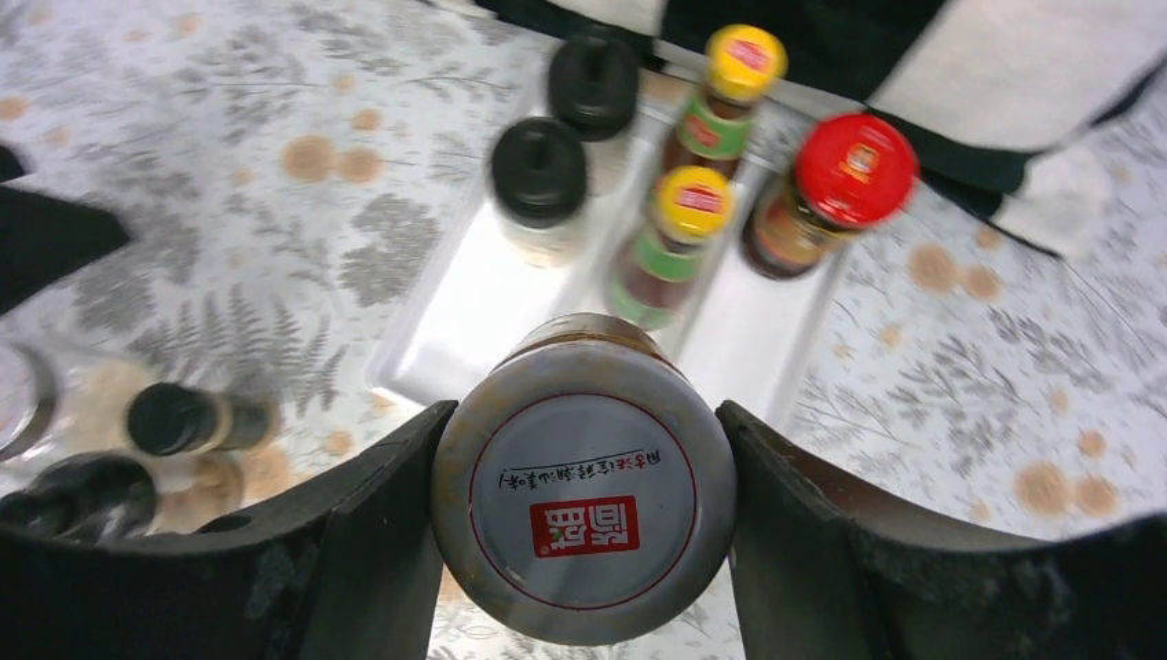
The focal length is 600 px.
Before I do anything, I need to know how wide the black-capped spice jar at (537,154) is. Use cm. Probably around 5.4 cm.
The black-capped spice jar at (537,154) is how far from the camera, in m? About 0.345 m.
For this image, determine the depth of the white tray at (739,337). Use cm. Roughly 44.8 cm.
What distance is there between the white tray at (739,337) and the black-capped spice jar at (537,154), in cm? Straight line: 20.6 cm.
